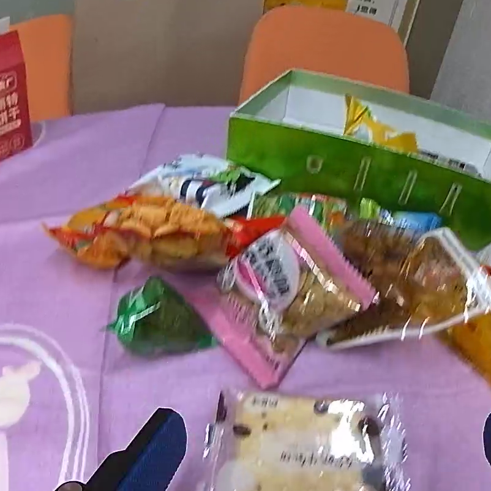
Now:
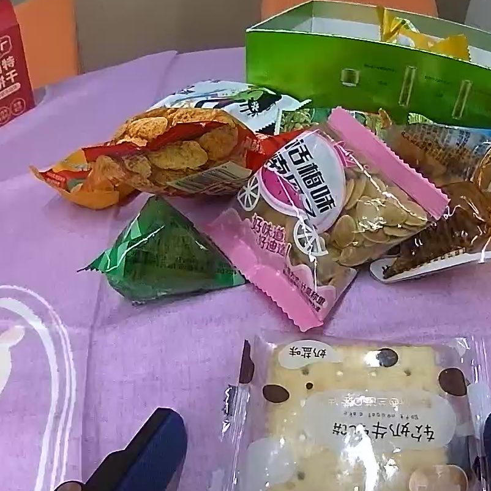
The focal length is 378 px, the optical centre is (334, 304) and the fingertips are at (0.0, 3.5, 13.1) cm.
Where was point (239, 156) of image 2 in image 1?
[220, 251]
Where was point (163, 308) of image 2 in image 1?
[158, 361]
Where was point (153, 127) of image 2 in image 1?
[154, 216]
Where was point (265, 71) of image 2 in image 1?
[243, 149]
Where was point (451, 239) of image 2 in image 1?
[379, 319]
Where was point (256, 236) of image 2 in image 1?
[230, 310]
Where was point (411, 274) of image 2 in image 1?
[346, 345]
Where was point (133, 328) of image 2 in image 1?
[135, 375]
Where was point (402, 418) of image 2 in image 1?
[329, 451]
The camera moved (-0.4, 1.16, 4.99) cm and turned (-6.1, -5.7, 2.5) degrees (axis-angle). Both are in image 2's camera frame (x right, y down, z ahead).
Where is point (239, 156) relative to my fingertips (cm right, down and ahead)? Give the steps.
In image 1: (220, 251)
Lens distortion: too large to triangulate
Depth by eye ≈ 13.0 cm
Right of the camera ≈ -3.5 cm
Down from the camera ≈ -5.5 cm
Offset = (right, down, depth) - fingertips = (-3.5, -5.5, 13.0) - (0.0, 3.5, 13.1) = (-3.5, -9.0, -0.1) cm
If I closed now, would that point be between the fingertips? no
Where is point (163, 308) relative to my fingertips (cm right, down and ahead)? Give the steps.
In image 1: (158, 361)
Lens distortion: too large to triangulate
Depth by eye ≈ 14.1 cm
Right of the camera ≈ -6.9 cm
Down from the camera ≈ 0.1 cm
Offset = (right, down, depth) - fingertips = (-6.9, 0.1, 14.1) - (0.0, 3.5, 13.1) = (-6.9, -3.4, 1.0) cm
If I closed now, would that point be between the fingertips? no
